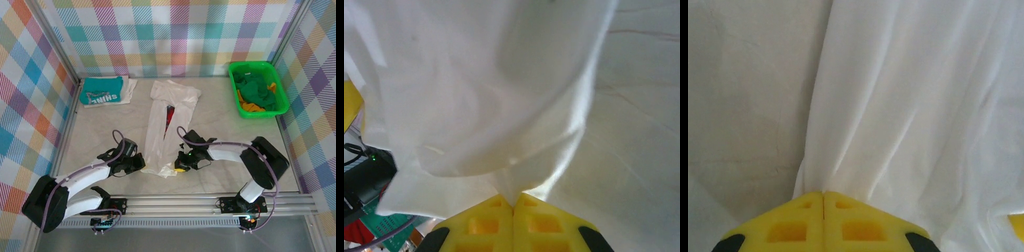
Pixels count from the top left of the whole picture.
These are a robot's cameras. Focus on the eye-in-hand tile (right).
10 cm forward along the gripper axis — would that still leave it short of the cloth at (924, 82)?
no
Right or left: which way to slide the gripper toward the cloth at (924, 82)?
right
